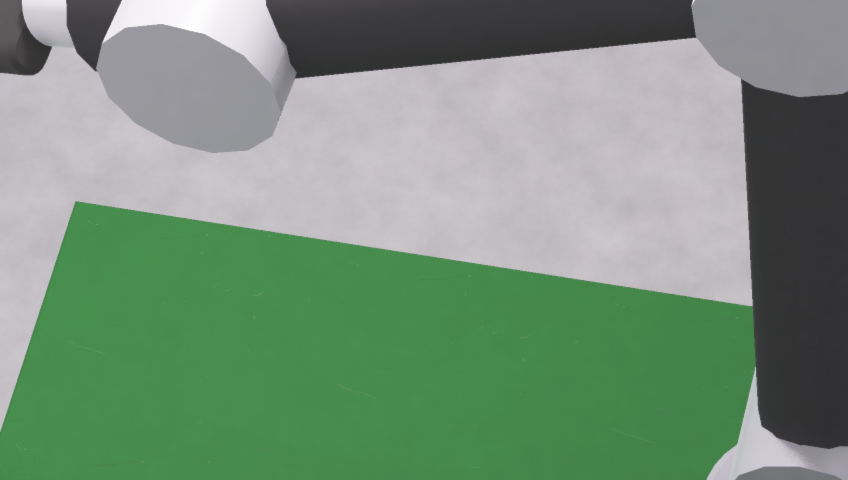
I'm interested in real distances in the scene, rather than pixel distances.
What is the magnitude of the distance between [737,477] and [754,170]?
243 mm

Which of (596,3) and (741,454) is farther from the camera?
(741,454)

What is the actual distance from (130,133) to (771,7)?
155.1 cm

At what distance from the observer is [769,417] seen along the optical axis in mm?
1360

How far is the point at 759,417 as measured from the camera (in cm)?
138.8

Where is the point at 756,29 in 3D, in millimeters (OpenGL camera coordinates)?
(146, 92, -1077)

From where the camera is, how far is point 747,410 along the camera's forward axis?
1.413 metres

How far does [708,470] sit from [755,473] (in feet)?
0.552

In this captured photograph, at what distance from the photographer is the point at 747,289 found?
2.445 meters

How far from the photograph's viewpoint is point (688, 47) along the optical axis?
2.628 meters

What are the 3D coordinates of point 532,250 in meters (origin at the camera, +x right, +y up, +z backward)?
(0.109, -0.011, -2.468)

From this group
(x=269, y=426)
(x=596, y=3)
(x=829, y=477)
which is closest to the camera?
(x=596, y=3)

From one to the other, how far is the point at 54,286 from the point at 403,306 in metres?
0.229

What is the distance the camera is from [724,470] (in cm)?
149.2

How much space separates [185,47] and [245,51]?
0.092 feet

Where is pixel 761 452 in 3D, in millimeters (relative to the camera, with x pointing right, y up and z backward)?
(188, -118, -1367)

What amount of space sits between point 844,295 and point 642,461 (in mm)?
318

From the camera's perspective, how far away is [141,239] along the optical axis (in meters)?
1.628

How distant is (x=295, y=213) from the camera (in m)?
2.490

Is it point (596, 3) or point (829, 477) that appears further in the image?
point (829, 477)

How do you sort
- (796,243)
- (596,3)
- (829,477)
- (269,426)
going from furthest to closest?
(269,426) → (829,477) → (796,243) → (596,3)

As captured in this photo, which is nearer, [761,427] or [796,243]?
[796,243]

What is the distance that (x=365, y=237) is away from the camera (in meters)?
2.474
